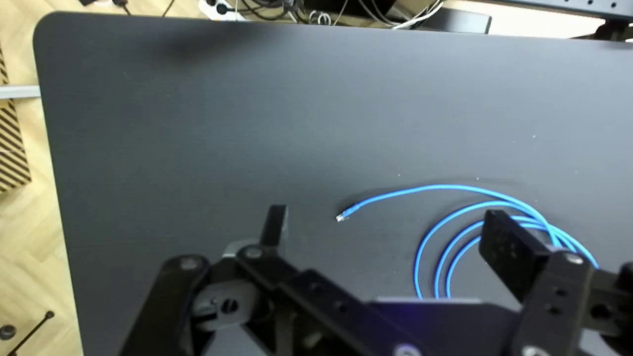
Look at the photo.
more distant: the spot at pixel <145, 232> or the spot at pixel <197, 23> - The spot at pixel <145, 232>
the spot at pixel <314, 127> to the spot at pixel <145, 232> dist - 351 mm
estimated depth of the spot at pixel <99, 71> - 558 mm
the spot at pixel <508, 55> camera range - 512 mm
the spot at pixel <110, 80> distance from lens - 561 mm
